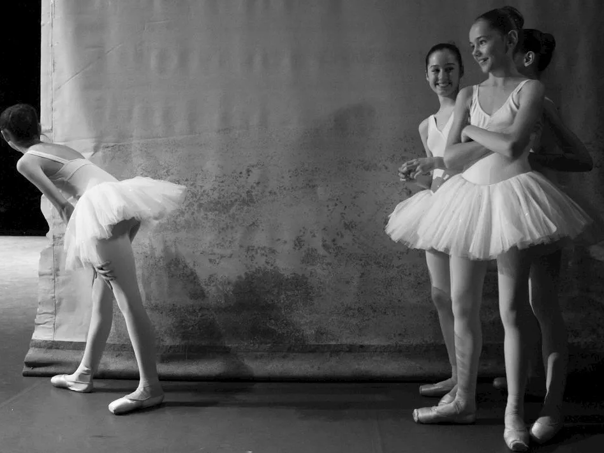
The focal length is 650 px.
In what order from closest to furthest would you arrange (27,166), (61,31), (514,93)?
(514,93)
(27,166)
(61,31)

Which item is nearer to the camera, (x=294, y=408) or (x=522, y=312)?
(x=522, y=312)

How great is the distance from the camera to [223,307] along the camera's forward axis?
3.15 m

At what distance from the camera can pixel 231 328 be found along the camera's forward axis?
3.15 meters

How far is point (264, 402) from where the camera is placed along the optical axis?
2.76 metres

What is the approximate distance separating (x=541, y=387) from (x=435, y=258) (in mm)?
758

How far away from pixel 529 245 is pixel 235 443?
3.94ft

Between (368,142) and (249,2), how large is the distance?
2.88ft

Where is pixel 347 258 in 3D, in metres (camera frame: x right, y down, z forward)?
(0.22, 0.15, 3.12)

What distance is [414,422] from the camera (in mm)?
2509

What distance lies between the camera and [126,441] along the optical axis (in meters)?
2.28

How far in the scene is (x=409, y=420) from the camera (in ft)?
8.30

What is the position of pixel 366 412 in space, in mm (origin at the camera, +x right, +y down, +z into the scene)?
(260, 750, 2631)

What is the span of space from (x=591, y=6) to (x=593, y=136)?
59 cm

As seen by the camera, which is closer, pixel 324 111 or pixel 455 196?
pixel 455 196

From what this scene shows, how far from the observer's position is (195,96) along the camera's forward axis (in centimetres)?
312

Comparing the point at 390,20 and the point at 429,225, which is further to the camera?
the point at 390,20

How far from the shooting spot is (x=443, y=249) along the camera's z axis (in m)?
2.19

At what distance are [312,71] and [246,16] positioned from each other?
41cm

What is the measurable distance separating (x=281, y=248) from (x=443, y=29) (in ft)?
4.18

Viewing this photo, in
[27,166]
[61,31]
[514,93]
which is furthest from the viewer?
[61,31]

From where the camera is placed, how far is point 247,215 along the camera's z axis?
3.15 meters

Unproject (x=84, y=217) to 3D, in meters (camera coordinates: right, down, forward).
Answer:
(-0.86, -0.04, 2.56)
